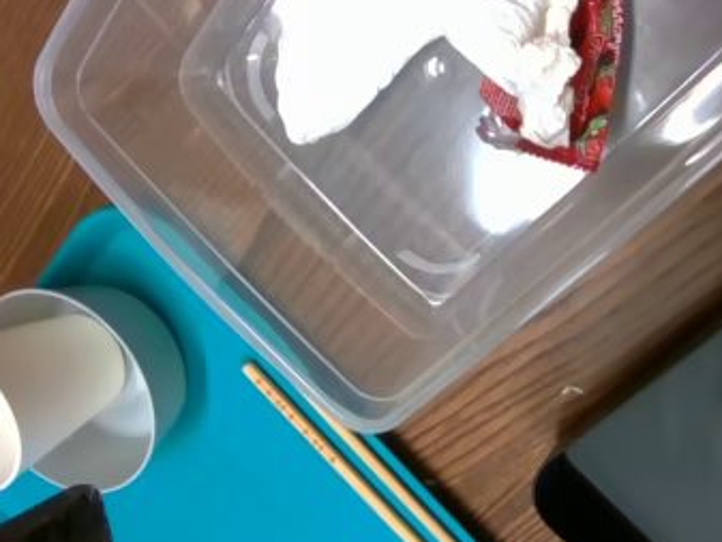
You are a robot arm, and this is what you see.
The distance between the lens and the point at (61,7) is 38.0 cm.
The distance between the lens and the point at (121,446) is 42.6 cm.
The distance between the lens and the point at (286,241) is 36.7 cm.
